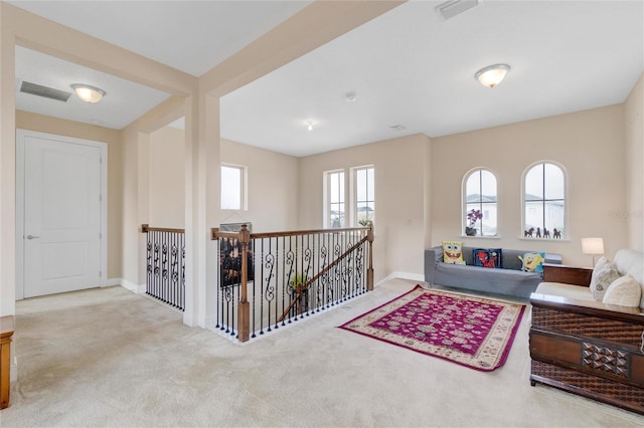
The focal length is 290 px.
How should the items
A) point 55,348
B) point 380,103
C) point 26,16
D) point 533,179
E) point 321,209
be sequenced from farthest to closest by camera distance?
point 321,209, point 533,179, point 380,103, point 55,348, point 26,16

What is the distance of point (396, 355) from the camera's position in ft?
8.62

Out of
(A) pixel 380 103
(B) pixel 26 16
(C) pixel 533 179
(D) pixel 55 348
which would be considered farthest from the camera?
(C) pixel 533 179

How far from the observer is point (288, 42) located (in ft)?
7.95

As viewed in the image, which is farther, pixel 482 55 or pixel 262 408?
pixel 482 55

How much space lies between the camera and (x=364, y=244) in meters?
5.58

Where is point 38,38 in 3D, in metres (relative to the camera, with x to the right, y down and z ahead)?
(-2.27, -1.41, 2.36)

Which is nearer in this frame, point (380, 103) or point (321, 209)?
point (380, 103)

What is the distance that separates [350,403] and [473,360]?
4.17 ft

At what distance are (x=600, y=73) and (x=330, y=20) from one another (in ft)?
10.9

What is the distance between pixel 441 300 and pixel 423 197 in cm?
210

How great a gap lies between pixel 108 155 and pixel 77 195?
0.83m

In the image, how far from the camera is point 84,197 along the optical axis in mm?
4840

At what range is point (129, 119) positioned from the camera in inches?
184

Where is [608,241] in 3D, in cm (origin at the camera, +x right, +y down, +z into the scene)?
(419, 40, 430)

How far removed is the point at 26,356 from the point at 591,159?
7198 millimetres

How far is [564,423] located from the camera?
1767 mm

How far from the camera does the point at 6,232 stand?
2.15 metres

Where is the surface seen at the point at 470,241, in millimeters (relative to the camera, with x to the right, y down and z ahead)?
(2795, 521, 5539)

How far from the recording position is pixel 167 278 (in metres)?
4.29

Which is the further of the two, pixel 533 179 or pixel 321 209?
pixel 321 209

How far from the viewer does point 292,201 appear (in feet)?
24.9

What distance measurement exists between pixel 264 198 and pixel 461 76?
15.4ft
